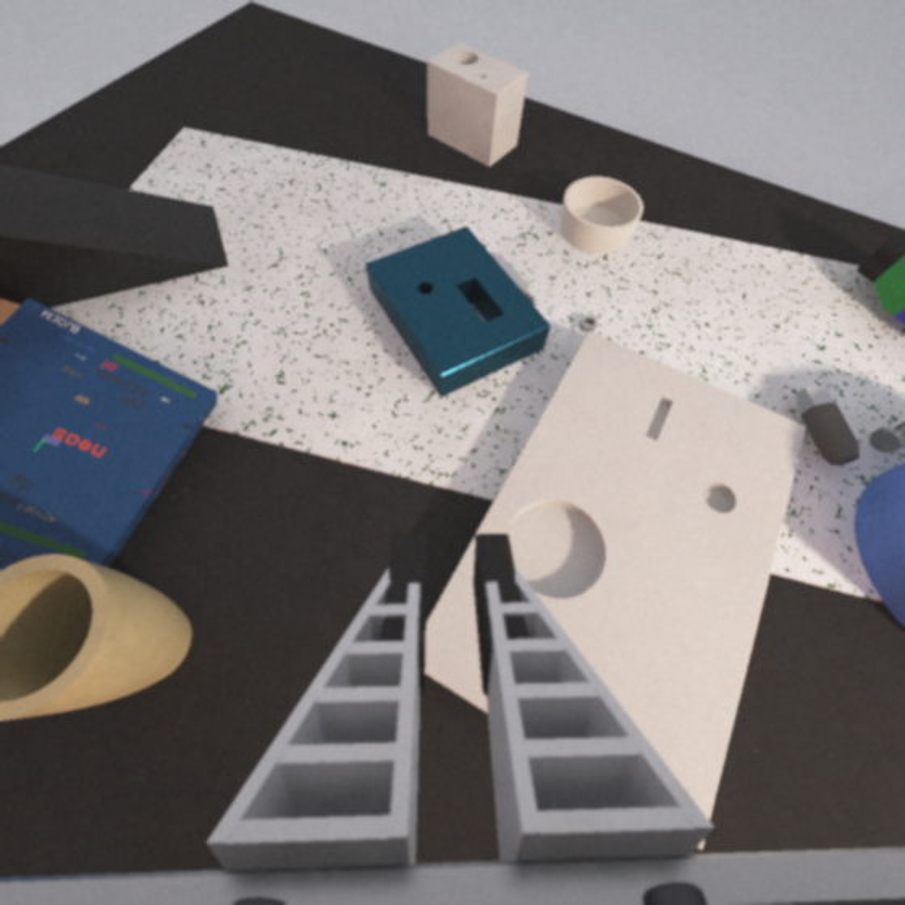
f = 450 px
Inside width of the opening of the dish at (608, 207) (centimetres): 4.9 cm
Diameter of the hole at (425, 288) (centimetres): 0.9 cm
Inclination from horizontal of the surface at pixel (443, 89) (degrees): 90 deg
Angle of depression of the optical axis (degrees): 64 deg
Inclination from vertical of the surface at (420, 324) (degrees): 89 deg
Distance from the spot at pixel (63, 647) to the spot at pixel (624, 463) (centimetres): 25.2 cm
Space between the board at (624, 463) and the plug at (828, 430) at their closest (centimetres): 1.0 cm
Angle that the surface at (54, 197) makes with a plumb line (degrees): 63 deg
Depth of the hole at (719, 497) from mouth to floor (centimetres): 0.7 cm
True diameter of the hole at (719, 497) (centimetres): 1.6 cm
